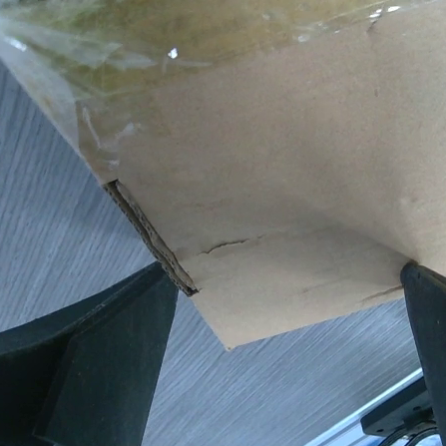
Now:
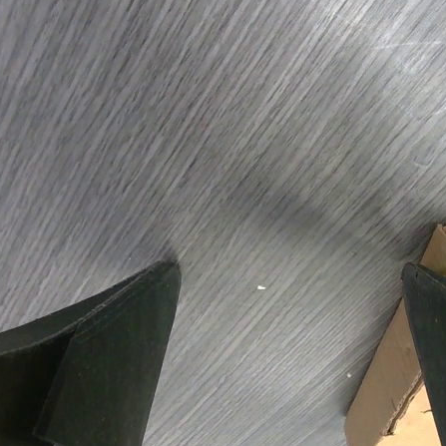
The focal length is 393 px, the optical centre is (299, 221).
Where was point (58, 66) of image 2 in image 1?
out of view
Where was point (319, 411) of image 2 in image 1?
[121, 249]
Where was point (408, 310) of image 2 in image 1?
on the gripper
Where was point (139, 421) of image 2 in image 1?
on the gripper
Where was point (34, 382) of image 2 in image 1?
on the gripper
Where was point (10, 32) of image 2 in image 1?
out of view
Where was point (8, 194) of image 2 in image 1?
out of view
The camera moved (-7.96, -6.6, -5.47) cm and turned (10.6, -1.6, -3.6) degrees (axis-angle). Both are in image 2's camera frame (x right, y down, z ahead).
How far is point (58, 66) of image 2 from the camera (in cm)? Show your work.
Match in image 1: out of view, so can't triangulate
Estimated depth ≈ 11.1 cm
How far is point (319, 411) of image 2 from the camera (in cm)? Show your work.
Match in image 1: (121, 249)
Lens distortion: small
Without the rotation = (121, 249) rotated by (-10.6, 1.6, 3.6) degrees = (126, 312)
Disparity in x = 126 − 319 = -193 px
Pixels from centre = 126 − 299 = -173 px
Depth = (focal length × move right − pixels from centre × move ahead) ÷ disparity = (393 × (-7.96) − (-173) × (-5.47)) ÷ (-193) = (-3128.28 − 946.31) ÷ (-193) = -4074.59 ÷ (-193) = 21.1 cm
